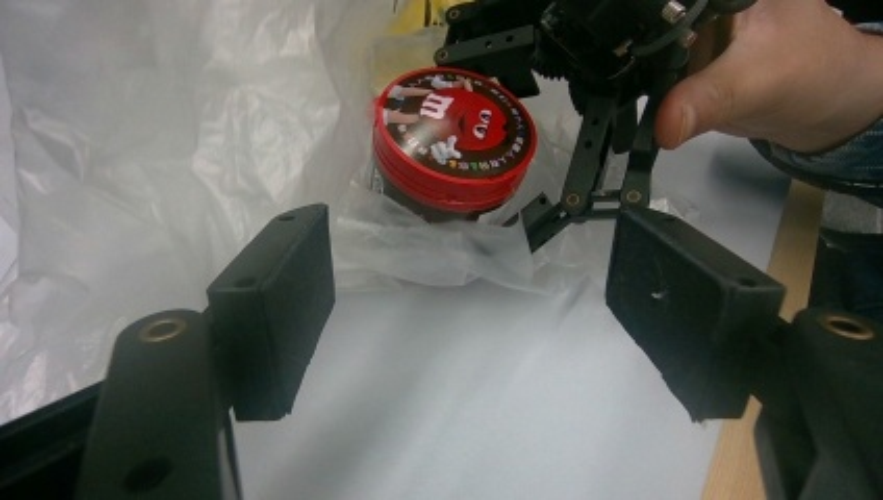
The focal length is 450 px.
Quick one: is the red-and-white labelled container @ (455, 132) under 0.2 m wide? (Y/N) Y.
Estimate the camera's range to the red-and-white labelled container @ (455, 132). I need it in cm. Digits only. 17.3
